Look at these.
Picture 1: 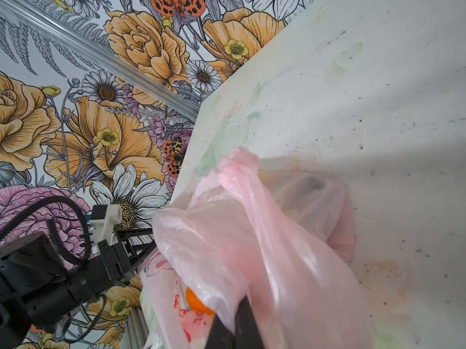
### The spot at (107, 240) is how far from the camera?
~0.353 metres

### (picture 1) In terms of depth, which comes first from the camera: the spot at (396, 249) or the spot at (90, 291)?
the spot at (396, 249)

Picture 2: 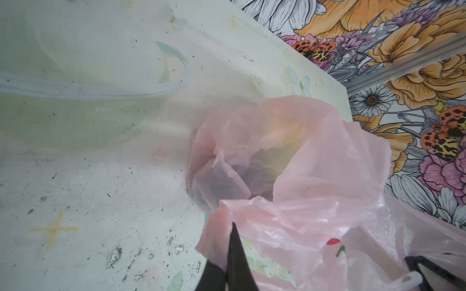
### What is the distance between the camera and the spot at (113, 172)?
~0.189 metres

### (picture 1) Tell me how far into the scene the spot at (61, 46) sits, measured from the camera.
~0.631 metres

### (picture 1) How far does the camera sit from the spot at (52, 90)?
~0.608 metres

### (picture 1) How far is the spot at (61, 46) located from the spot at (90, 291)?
~0.710 metres

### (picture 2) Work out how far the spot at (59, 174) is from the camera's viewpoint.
~0.165 metres

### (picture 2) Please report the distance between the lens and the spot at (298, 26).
~0.450 metres

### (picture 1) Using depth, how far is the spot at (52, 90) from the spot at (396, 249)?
~0.867 metres

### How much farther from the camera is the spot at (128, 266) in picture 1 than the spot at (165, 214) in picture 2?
0.098 metres

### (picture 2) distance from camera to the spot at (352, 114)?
~0.708 metres

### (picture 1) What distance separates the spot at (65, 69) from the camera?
~0.631 metres

